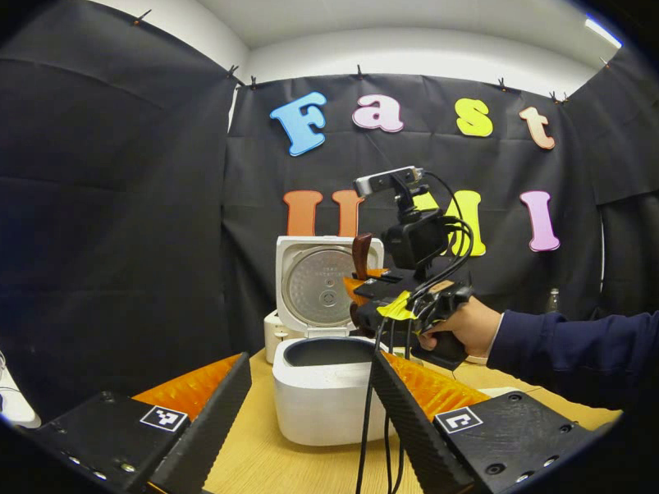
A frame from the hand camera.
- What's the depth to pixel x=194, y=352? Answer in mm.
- 795 mm
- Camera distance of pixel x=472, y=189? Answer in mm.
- 899 mm
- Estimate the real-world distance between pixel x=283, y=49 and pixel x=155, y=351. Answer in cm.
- 221.0 cm
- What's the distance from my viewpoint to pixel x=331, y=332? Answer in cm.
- 57.4 cm
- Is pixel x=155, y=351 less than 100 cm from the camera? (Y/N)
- Y
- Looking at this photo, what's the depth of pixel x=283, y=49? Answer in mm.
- 1403 mm
